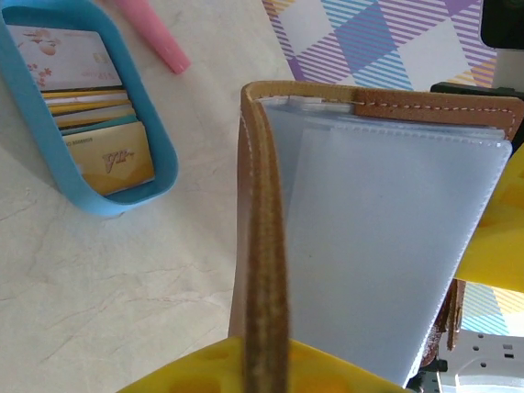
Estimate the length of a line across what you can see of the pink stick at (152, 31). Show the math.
Real span ~ 2.9 cm
Endpoints: (143, 39), (163, 23)
Span in the image = sqrt((163 - 143)**2 + (39 - 23)**2) = 26 px
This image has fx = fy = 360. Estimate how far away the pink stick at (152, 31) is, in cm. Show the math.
Depth = focal length * real span / span in the image = 360 * 2.9 / 26 = 40.2 cm
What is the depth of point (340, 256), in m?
0.115
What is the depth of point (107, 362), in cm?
28.8
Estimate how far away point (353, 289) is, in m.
0.120
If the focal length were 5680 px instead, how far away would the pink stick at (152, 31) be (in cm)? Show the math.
Depth = focal length * real span / span in the image = 5680 * 2.9 / 26 = 633.5 cm
